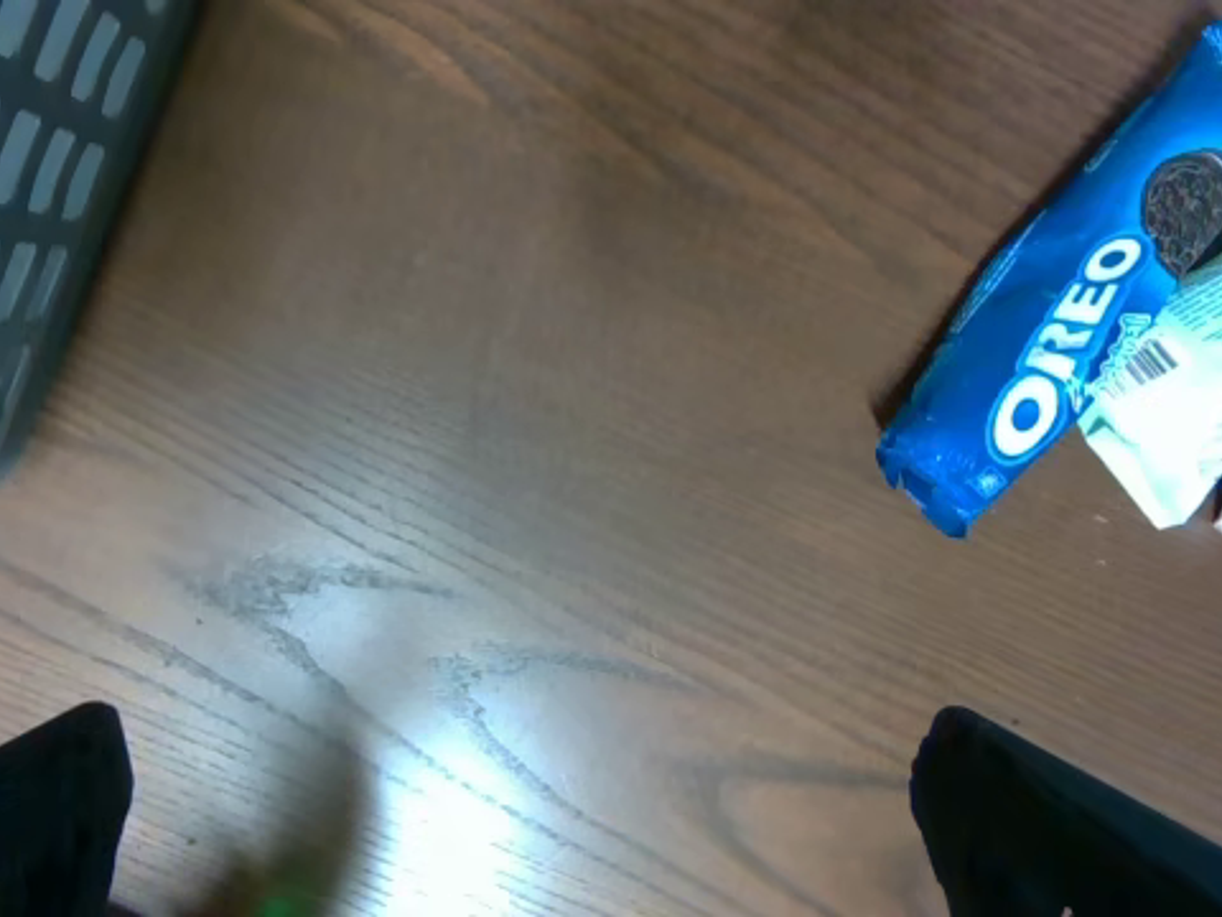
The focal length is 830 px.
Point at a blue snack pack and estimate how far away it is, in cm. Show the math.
Position in the image: (1073, 291)
Edge pixels: (1030, 224), (1145, 327)
Size in pixels = √((1145 - 1030)² + (327 - 224)²) = 154 px
Physical size ≈ 5.4 cm
Depth = focal length × physical size / size in pixels = 830 × 5.4 / 154 = 29.1 cm
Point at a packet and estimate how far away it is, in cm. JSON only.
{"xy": [1213, 385], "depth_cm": 29.9}
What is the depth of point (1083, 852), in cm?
6.8
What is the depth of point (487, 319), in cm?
32.6
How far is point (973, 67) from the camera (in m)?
0.31
